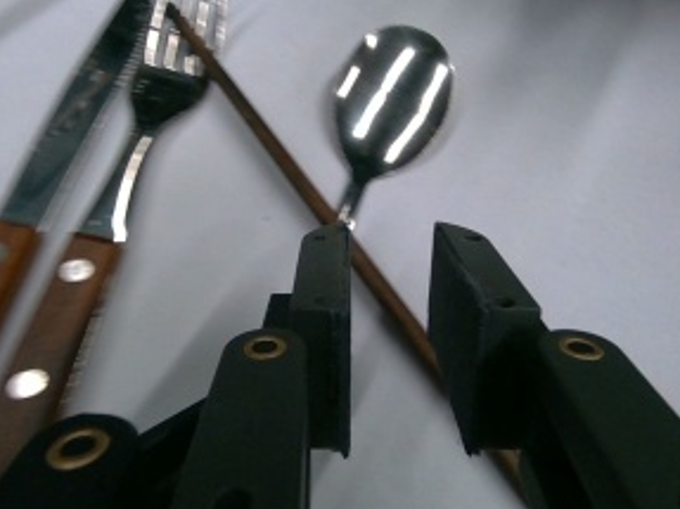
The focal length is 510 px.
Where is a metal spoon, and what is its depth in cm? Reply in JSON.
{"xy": [389, 86], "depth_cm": 15.6}
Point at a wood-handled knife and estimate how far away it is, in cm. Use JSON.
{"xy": [22, 223], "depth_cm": 12.7}
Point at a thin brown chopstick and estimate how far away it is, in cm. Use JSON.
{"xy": [271, 143], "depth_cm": 15.5}
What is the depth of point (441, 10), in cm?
20.0
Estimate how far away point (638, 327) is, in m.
0.146
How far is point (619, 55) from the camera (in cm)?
20.3
